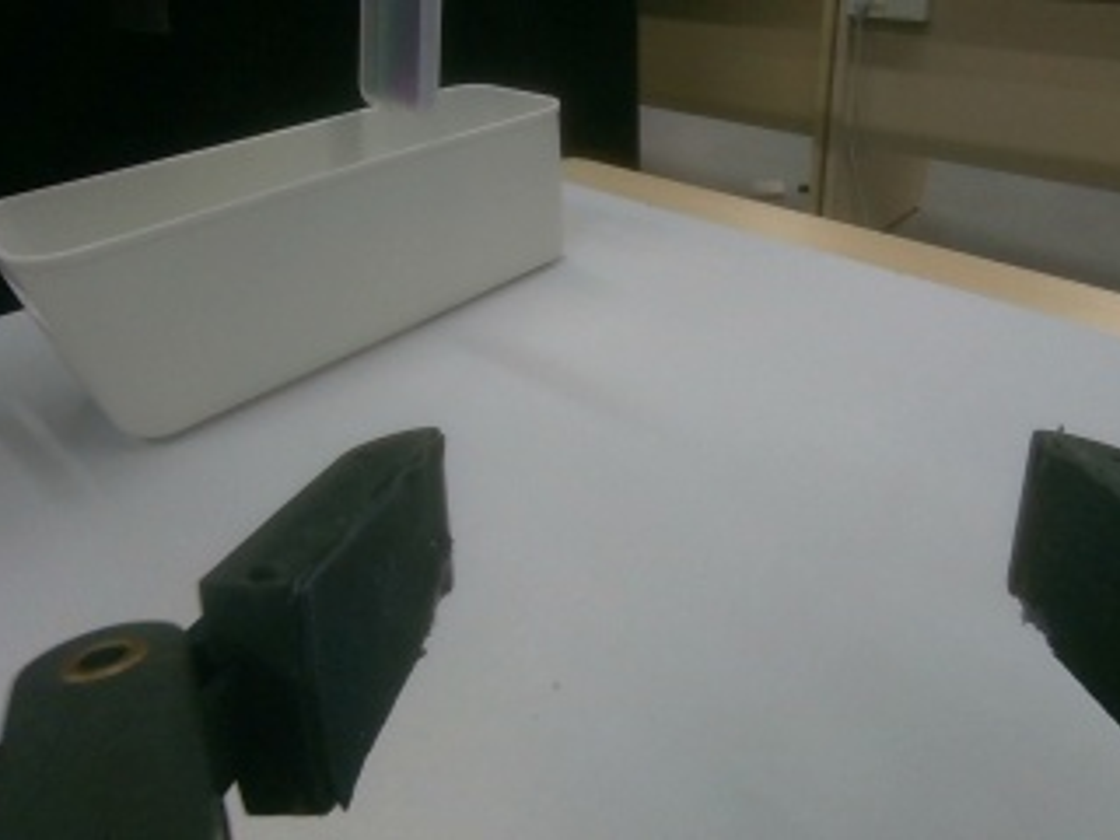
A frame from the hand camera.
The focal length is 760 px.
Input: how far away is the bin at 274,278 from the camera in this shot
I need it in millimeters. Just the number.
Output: 348
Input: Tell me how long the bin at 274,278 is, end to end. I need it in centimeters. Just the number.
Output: 26
